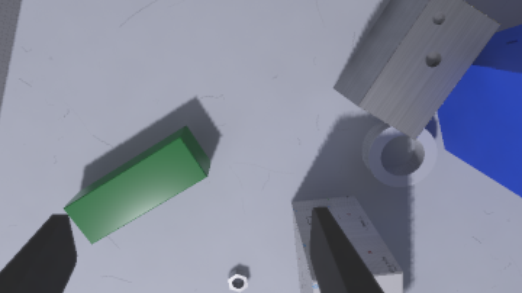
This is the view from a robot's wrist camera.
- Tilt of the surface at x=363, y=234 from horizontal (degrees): 90
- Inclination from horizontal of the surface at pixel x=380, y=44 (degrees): 90
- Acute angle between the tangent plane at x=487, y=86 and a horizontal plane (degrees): 90
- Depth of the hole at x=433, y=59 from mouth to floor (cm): 0.6
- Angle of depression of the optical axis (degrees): 73
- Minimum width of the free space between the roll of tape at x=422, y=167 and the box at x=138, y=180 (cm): 12.0
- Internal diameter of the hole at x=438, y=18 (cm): 0.7
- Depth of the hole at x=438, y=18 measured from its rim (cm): 0.4
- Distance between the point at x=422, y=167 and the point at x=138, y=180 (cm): 21.2
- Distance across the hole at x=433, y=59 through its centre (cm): 0.9
